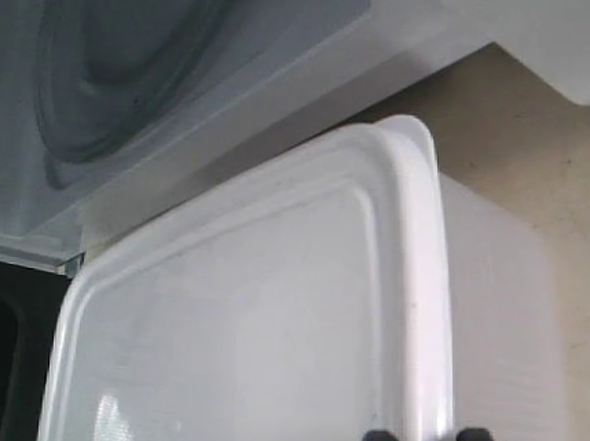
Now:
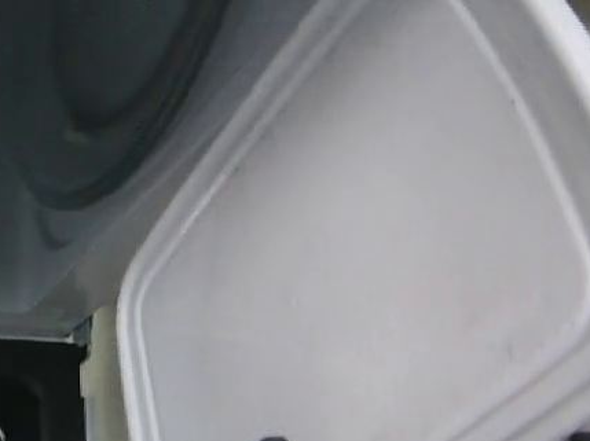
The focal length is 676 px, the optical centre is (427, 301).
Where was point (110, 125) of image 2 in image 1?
[117, 85]
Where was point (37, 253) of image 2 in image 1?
[39, 185]
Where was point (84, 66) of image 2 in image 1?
[109, 15]
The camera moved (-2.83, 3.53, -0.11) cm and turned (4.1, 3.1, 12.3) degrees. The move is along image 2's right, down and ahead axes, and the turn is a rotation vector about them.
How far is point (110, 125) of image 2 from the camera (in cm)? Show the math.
Same point in image 1: (117, 85)
Lens distortion: small
With the camera's turn undone = (117, 85) rotated by (-4.1, -3.1, -12.3) degrees = (43, 207)
Disparity in y = 207 - 125 = 82 px
Pixels from centre = 207 - 301 = -94 px
Depth = (focal length × move down - pixels from centre × move ahead) / disparity = (676 × 3.53 - (-94) × (-0.11)) / 82 = (2386.28 - 10.34) / 82 = 2375.94 / 82 = 29.0 cm
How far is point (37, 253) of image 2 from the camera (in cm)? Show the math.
Same point in image 1: (39, 185)
Lens distortion: small
With the camera's turn undone = (39, 185) rotated by (-4.1, -3.1, -12.3) degrees = (-20, 322)
Disparity in y = 322 - 253 = 69 px
Pixels from centre = 322 - 301 = 21 px
Depth = (focal length × move down - pixels from centre × move ahead) / disparity = (676 × 3.53 - 21 × (-0.11)) / 69 = (2386.28 - (-2.31)) / 69 = 2388.59 / 69 = 34.6 cm
